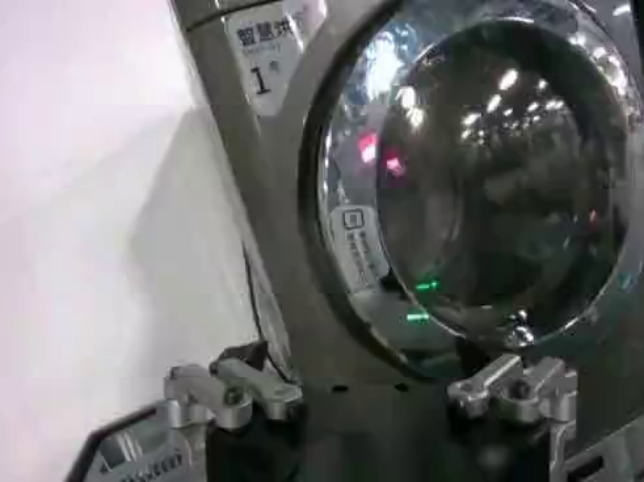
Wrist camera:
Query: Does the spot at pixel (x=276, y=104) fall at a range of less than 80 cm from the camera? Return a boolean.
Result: true
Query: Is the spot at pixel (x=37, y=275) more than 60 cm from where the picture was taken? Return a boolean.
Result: true
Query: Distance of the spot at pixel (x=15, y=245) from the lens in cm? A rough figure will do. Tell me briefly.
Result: About 112 cm.
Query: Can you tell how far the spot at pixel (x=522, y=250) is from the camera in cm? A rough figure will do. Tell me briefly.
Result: 58 cm from the camera.
